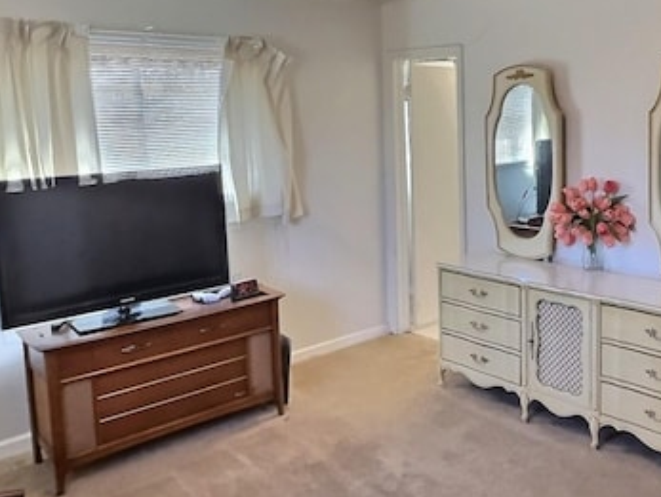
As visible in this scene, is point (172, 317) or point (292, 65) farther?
point (292, 65)

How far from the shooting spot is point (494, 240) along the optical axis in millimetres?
4187

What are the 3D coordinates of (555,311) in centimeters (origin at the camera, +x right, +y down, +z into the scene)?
(113, 31, 333)

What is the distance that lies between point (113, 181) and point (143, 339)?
79cm

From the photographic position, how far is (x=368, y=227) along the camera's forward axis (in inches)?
186

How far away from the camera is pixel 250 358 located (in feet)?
12.0

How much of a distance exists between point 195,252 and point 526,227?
190 cm

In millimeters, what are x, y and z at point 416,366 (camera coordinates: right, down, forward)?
(555, 747, 4341)

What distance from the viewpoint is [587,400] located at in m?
3.23

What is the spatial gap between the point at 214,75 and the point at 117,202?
1.02 meters

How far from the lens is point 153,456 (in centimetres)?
340

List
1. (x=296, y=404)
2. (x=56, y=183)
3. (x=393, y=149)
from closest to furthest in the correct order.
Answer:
(x=56, y=183) < (x=296, y=404) < (x=393, y=149)

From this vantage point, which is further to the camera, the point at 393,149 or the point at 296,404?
the point at 393,149

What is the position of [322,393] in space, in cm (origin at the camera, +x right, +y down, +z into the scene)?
(-4, 83, 401)

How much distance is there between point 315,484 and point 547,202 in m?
1.99

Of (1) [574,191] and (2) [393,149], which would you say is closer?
(1) [574,191]

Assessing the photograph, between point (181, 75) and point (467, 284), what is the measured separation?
1967 mm

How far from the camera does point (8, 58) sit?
10.5 ft

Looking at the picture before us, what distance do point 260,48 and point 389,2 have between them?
3.61 ft

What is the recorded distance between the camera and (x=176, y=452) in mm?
3418

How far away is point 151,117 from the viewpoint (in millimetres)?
3668

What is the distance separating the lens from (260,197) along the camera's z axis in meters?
4.10

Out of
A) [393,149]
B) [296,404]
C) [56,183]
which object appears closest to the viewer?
[56,183]
